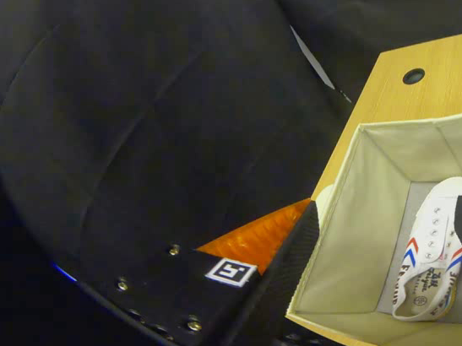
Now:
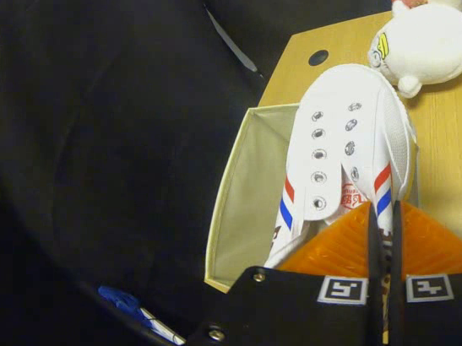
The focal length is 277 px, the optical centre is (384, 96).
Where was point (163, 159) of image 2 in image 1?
[231, 170]
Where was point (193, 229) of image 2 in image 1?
hidden
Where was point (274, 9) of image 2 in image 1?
[360, 24]
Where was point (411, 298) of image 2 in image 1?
on the gripper
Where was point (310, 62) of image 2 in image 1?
[405, 80]
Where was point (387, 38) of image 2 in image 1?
out of view
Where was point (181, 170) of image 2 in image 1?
[250, 183]
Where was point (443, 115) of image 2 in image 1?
out of view
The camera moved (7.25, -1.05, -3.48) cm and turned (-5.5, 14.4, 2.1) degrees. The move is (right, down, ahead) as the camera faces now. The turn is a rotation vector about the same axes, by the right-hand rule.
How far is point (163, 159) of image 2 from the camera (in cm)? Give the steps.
Same point in image 1: (231, 170)
Lens distortion: too large to triangulate
Depth by eye ≈ 64.0 cm
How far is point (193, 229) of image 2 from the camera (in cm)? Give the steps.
Same point in image 1: hidden, so can't triangulate
Depth by eye ≈ 67.1 cm
